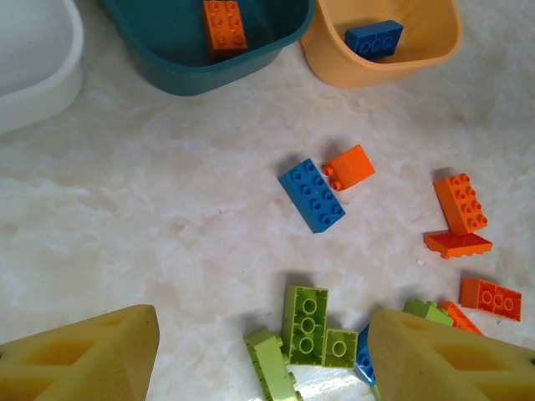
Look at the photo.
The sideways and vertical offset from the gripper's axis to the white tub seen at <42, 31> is 182 millimeters left and 82 millimeters up.
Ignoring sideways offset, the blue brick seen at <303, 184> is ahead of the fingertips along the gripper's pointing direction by 209 millimeters.
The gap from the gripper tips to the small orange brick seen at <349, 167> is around 242 millimeters.
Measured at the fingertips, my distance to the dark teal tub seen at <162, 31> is 293 millimeters.
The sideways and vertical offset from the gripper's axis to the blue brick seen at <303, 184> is 36 millimeters right and 44 millimeters down.
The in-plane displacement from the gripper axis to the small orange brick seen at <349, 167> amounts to 81 millimeters right and 34 millimeters down.
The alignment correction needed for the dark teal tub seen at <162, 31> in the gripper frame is 93 millimeters left and 82 millimeters up.
